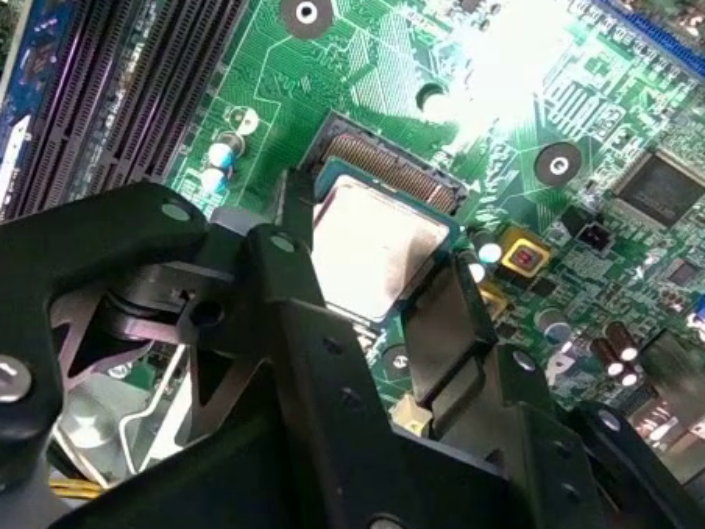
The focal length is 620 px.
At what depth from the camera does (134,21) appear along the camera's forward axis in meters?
0.138

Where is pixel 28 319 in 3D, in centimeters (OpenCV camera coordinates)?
(-3.8, 0.6, 7.1)

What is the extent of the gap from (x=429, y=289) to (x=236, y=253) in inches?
2.18

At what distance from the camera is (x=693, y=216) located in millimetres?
175

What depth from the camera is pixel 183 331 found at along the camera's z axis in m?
0.108

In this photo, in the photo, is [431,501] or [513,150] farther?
[513,150]

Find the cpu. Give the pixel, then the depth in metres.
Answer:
(371, 241), 0.150 metres

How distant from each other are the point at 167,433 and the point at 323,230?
0.078m

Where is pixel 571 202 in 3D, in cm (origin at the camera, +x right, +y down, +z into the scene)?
(5.9, -1.7, 17.0)

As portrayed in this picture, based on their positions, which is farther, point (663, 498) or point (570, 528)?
point (663, 498)

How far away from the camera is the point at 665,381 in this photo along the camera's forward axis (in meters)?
0.188

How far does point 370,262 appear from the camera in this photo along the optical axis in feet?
0.499

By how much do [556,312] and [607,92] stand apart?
0.066 metres

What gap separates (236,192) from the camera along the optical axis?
16.2 cm

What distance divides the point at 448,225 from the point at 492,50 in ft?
0.138

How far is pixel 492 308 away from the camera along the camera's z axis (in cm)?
17.8

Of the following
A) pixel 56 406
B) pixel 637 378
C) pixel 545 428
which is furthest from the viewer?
pixel 637 378

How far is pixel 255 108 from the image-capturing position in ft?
0.497
